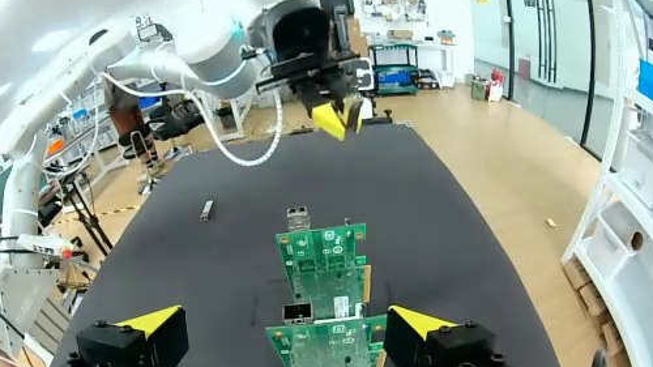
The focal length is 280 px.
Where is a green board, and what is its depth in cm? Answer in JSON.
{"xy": [323, 265], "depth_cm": 21.4}
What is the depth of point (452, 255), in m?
0.32
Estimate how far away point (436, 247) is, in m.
0.34
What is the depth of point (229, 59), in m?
0.37
